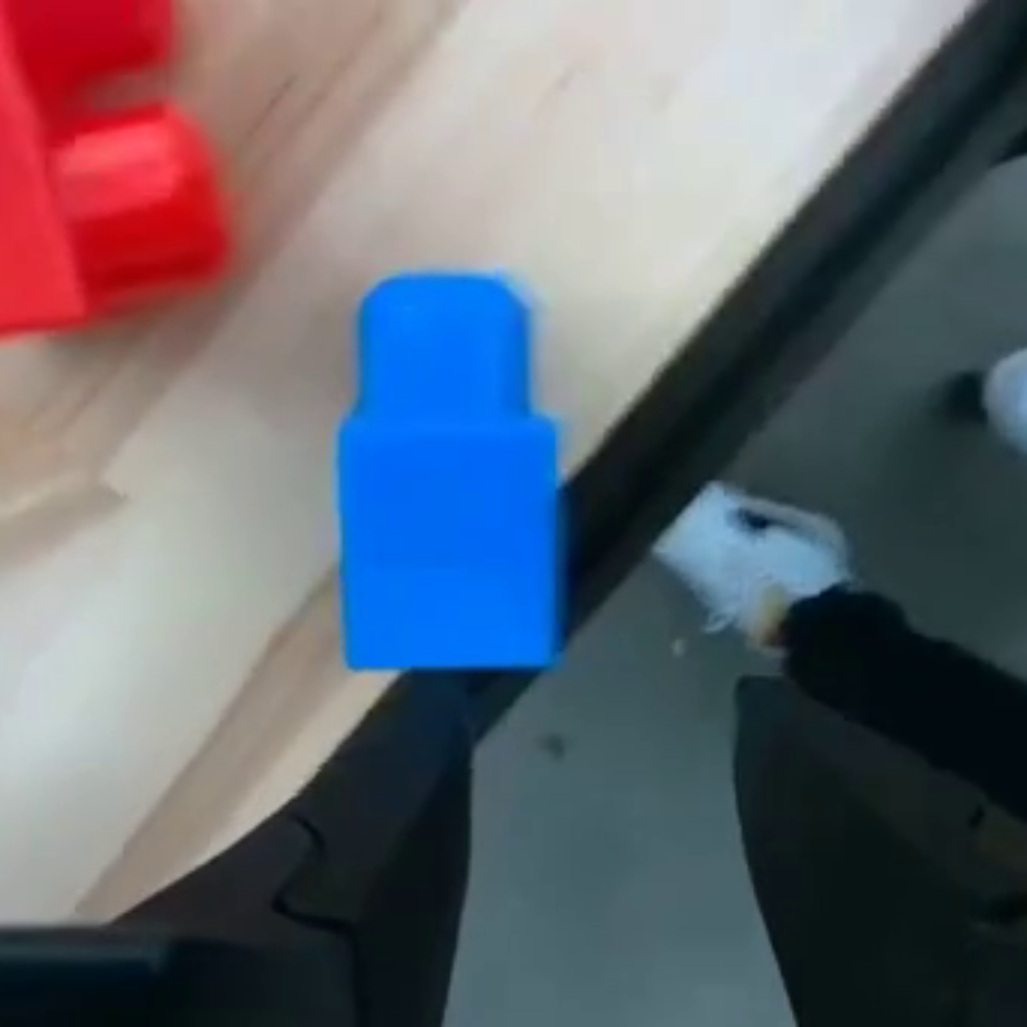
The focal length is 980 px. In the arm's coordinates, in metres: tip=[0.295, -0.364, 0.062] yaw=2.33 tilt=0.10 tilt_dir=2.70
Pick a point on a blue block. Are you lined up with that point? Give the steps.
Blue block: pixel (451, 448)
Going straight down, the gripper lands at: (563, 605)
Offset right in the picture ≈ -0.016 m
Offset up in the picture ≈ 0.024 m
Picture right, in the arm's axes = (cos(yaw), sin(yaw)) = (cos(2.33), sin(2.33)) = (-0.688, 0.725)
Picture up, in the arm's axes = (-sin(yaw), cos(yaw)) = (-0.725, -0.688)
Move = offset right × picture right + offset up × picture up = -0.016 × (-0.688, 0.725) + 0.024 × (-0.725, -0.688) = (-0.006, -0.028) m
New position = tip + move = (0.295, -0.364) + (-0.006, -0.028) = (0.289, -0.392) m
Length of the move = √((-0.006)² + (-0.028)²) = 0.029 m
Lined up (within 0.02 m)? 0.029 ≥ 0.02, so no
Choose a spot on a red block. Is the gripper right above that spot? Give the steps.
Red block: pixel (64, 196)
Going straight down, the gripper lands at: (563, 605)
Offset right in the picture ≈ -0.066 m
Offset up in the picture ≈ 0.058 m
Picture right, in the arm's axes = (cos(yaw), sin(yaw)) = (cos(2.33), sin(2.33)) = (-0.688, 0.725)
Picture up, in the arm's axes = (-sin(yaw), cos(yaw)) = (-0.725, -0.688)
Move = offset right × picture right + offset up × picture up = -0.066 × (-0.688, 0.725) + 0.058 × (-0.725, -0.688) = (0.003, -0.088) m
New position = tip + move = (0.295, -0.364) + (0.003, -0.088) = (0.298, -0.452) m
Length of the move = √(0.003² + (-0.088)²) = 0.088 m
Lined up (within 0.02 m)? 0.088 ≥ 0.02, so no
